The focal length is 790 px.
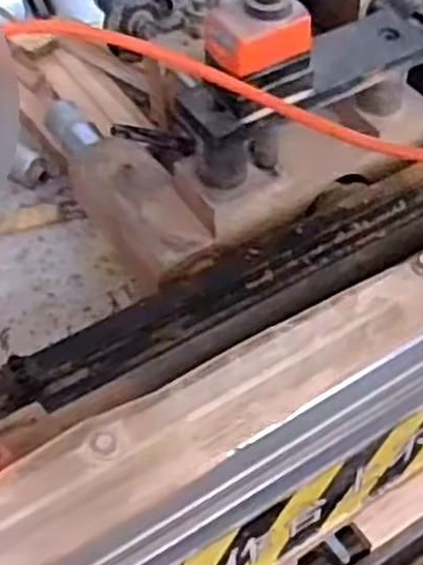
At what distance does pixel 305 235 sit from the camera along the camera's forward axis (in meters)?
0.650

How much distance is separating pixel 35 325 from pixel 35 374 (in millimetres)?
239

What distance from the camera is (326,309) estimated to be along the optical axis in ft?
1.142

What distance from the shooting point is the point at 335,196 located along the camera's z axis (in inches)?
26.92

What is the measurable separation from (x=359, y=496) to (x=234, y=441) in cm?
16.0

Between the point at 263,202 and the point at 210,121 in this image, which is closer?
the point at 210,121

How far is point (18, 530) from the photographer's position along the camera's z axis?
28.5 cm

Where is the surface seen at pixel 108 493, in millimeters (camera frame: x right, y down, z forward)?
(-39, 79, 295)

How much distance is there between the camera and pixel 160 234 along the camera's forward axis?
26.50 inches

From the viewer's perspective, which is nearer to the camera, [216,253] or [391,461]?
[391,461]

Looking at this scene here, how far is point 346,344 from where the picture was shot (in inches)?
13.30

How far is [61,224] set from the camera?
888 millimetres

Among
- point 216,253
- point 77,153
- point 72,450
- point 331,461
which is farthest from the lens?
point 77,153

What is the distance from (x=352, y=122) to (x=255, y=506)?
0.432 metres

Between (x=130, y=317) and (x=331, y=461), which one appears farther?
(x=130, y=317)

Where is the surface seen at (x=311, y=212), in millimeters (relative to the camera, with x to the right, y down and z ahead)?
(87, -60, 690)

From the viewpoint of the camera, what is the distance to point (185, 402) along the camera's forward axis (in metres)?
0.319

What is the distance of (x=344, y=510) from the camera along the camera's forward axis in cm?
44.2

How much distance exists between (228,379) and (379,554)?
0.896ft

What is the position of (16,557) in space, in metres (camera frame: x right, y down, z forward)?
(-0.070, 0.098, 0.282)

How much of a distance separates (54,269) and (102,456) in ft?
1.846

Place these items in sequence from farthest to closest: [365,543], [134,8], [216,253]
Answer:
[134,8] > [216,253] > [365,543]

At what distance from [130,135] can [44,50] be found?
1.383ft
